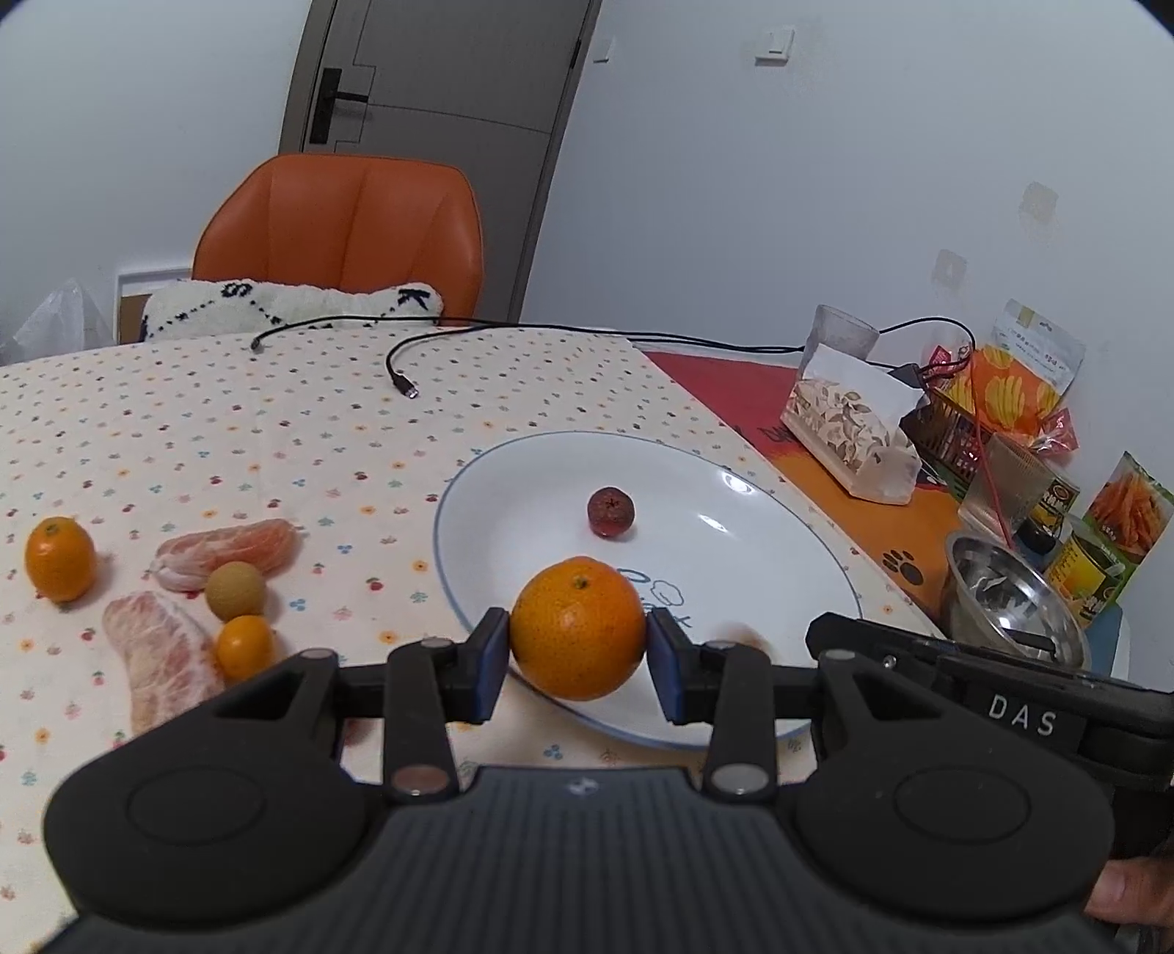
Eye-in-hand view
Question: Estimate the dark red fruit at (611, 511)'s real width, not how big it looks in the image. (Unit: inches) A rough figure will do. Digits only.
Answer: 1

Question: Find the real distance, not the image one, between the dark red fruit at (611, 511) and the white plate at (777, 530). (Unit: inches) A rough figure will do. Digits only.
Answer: 4

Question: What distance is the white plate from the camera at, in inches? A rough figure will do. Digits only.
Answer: 12

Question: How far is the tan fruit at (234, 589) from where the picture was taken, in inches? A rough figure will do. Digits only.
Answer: 7

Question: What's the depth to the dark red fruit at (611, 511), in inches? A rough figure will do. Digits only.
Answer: 11

